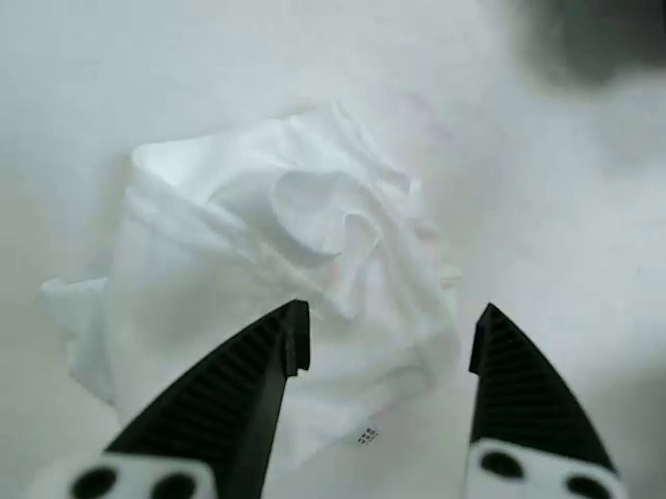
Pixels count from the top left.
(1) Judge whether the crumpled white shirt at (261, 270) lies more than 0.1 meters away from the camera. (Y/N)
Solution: Y
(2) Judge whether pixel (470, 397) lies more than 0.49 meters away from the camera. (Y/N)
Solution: N
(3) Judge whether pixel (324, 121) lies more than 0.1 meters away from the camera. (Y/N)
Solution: Y
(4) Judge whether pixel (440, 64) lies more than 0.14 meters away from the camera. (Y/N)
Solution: Y
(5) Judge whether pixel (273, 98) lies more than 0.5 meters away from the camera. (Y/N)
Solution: N
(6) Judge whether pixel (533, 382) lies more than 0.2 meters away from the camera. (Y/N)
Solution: N
